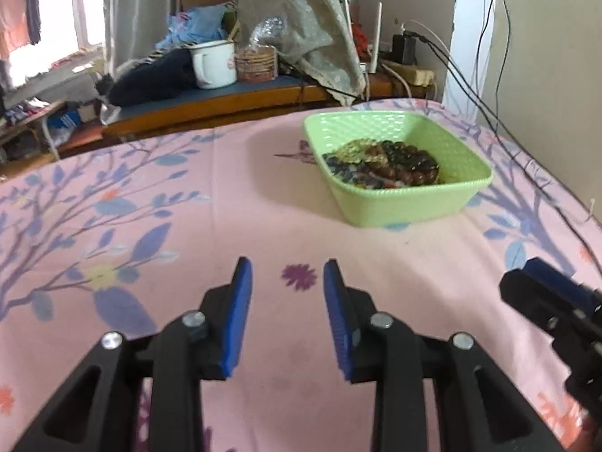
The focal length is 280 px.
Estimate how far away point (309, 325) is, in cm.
17.1
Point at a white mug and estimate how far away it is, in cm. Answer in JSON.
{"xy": [213, 59], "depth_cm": 44.1}
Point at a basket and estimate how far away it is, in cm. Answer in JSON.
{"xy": [465, 173], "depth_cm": 25.2}
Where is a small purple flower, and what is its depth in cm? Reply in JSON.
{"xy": [298, 275], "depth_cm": 20.4}
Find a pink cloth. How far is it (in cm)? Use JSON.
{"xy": [79, 248], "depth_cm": 22.4}
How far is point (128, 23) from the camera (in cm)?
110.5
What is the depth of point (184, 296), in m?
0.189
